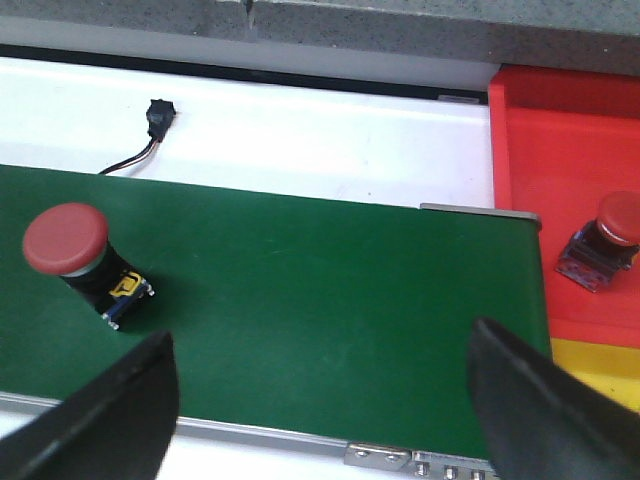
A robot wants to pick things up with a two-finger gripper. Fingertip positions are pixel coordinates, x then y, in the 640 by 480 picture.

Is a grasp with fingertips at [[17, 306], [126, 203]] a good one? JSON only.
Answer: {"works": true}

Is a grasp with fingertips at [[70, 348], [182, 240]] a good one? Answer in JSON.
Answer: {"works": false, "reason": "slips"}

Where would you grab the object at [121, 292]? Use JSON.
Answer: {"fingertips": [[35, 302], [138, 226]]}

